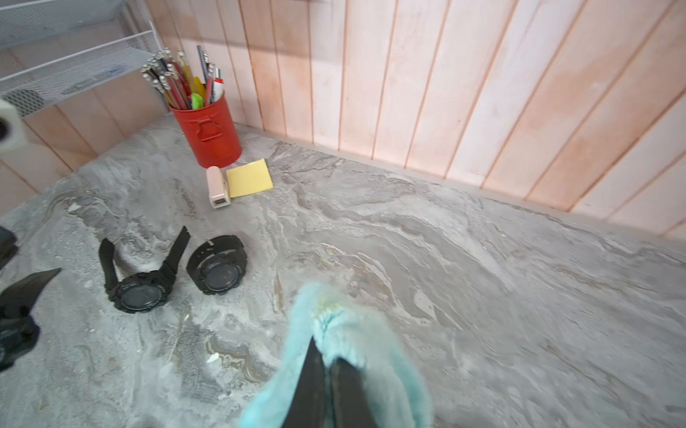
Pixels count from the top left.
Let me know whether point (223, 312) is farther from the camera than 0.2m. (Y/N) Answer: Y
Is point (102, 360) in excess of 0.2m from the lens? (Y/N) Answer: Y
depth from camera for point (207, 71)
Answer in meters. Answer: approximately 0.434m
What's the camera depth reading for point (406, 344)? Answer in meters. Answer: approximately 0.273m
